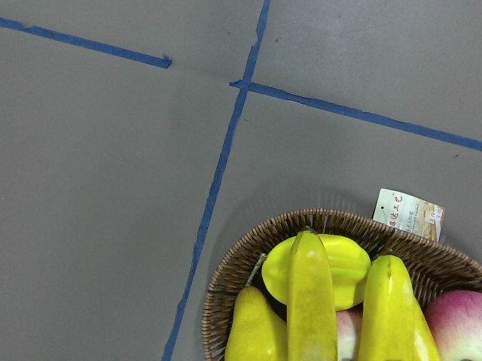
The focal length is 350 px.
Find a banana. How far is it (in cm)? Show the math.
Position in the image: (310, 307)
Edges: (288, 295), (334, 295)
Size in pixels = 334 - 288 = 46 px
Physical size: about 3.6 cm
Depth = focal length * physical size / size in pixels = 350 * 3.6 / 46 = 27.4 cm
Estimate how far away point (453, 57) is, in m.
0.380
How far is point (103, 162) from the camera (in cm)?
39.6
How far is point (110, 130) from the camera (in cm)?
39.7
